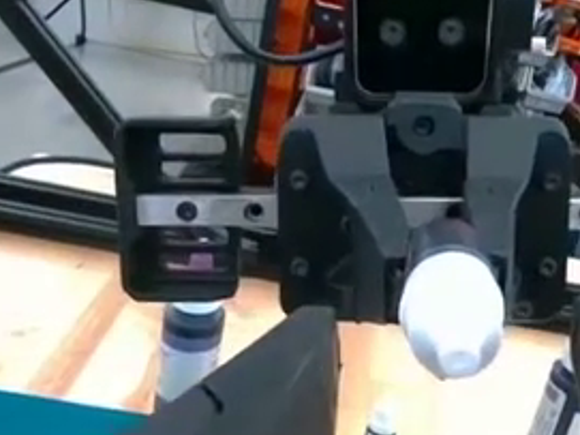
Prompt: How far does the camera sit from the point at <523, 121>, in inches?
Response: 7.2 inches.

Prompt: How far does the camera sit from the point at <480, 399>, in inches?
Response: 19.6 inches.

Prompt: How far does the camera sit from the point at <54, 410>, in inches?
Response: 13.4 inches.

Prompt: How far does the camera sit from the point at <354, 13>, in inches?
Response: 8.3 inches.

